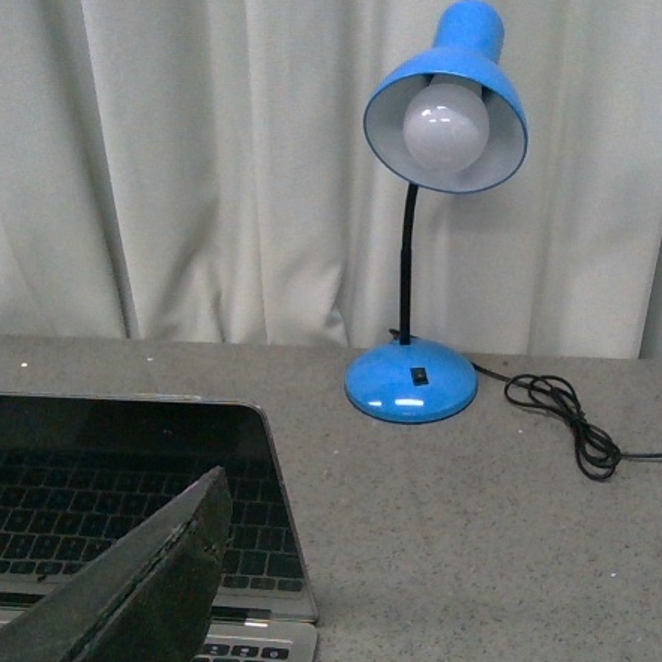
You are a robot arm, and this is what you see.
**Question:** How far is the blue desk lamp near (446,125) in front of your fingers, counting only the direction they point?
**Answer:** 34.3cm.

